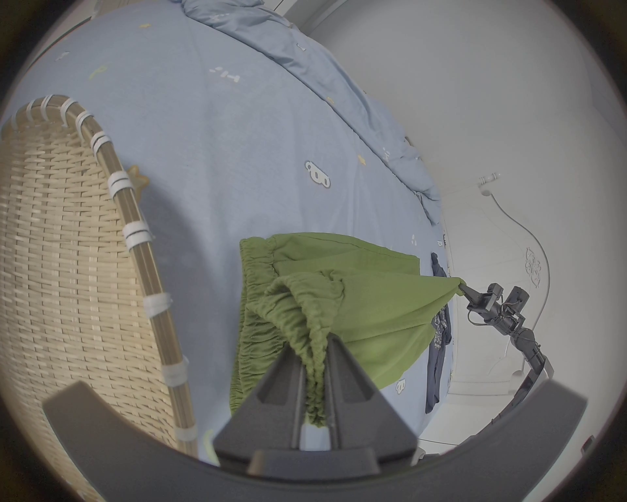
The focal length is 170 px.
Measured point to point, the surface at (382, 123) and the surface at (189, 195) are 594 millimetres apart.
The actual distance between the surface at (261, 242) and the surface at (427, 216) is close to 913 millimetres.
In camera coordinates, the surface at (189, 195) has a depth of 125 millimetres.
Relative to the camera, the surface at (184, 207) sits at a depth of 121 millimetres.
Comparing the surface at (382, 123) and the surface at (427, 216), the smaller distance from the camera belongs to the surface at (382, 123).
